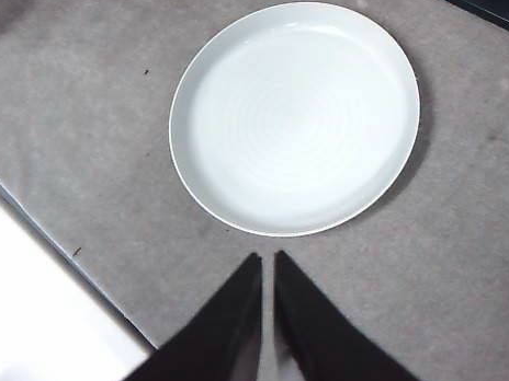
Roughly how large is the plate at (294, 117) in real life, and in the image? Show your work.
True size ≈ 18.4 cm
Opposite edges: (170, 119), (418, 119)
Size in the image = 418 − 170 = 248 px
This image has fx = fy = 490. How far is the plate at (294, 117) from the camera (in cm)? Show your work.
Depth = focal length × true size ÷ size in the image = 490 × 18.4 ÷ 248 = 36.4 cm
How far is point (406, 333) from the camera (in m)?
0.307
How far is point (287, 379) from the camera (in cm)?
10.1
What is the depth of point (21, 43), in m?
0.476
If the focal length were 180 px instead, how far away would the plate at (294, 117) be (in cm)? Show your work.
Depth = focal length × true size ÷ size in the image = 180 × 18.4 ÷ 248 = 13.4 cm
